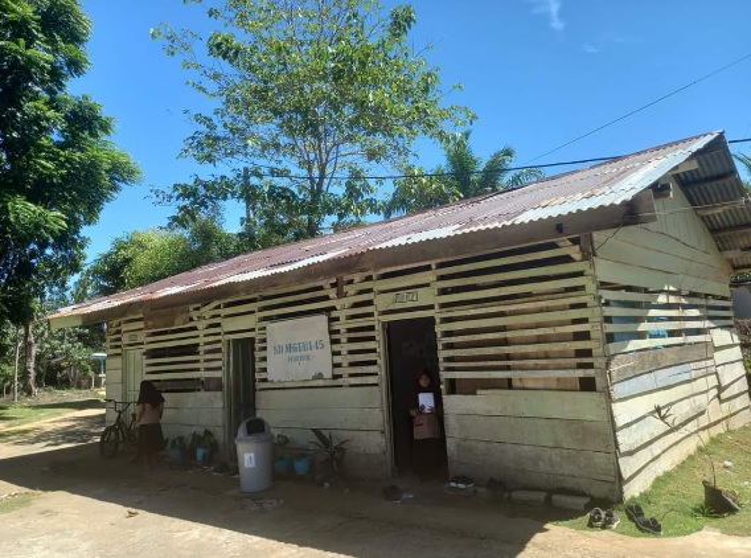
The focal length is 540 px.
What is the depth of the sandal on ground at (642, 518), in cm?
498.8
